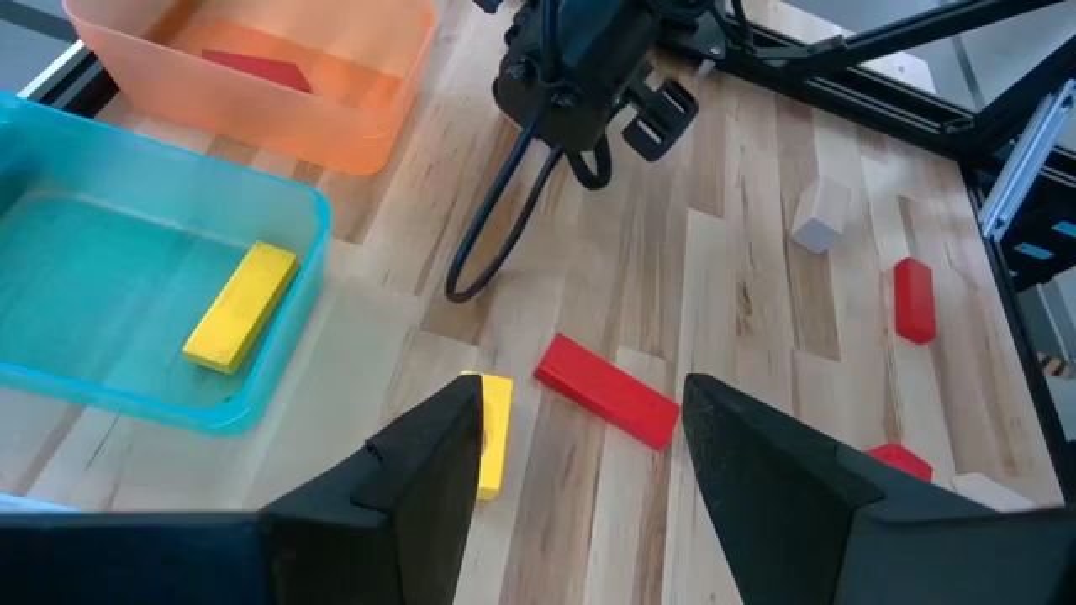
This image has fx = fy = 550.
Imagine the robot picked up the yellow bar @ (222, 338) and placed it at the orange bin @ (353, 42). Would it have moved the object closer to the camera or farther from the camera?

farther

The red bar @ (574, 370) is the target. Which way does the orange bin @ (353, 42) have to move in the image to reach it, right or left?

right

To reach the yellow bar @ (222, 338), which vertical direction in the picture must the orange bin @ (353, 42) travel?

down

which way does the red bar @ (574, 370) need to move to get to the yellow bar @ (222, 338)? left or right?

left

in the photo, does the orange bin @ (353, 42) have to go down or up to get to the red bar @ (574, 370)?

down

